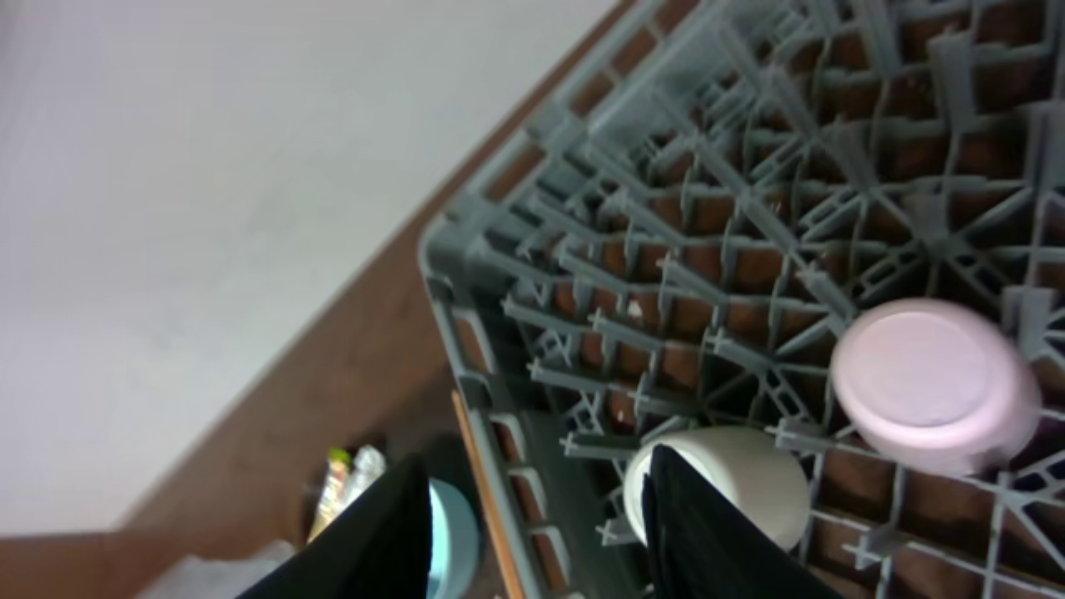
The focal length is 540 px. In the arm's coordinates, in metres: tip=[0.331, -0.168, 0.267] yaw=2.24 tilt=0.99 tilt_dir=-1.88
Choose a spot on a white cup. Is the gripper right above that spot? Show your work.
White cup: at (934, 380)
Going straight down, the gripper lands at: (853, 491)
Offset right in the picture ~ 0.052 m
Offset up in the picture ~ 0.039 m
Picture right, in the arm's axes = (cos(yaw), sin(yaw)) = (cos(2.24), sin(2.24)) = (-0.620, 0.784)
Picture up, in the arm's axes = (-sin(yaw), cos(yaw)) = (-0.784, -0.620)
Move = offset right * picture right + offset up * picture up = 0.052 * (-0.620, 0.784) + 0.039 * (-0.784, -0.620) = (-0.063, 0.017) m
New position = tip + move = (0.331, -0.168) + (-0.063, 0.017) = (0.268, -0.151) m
Length of the move = sqrt((-0.063)**2 + 0.017**2) = 0.065 m
Lined up (within 0.02 m)? 0.065 >= 0.02, so no
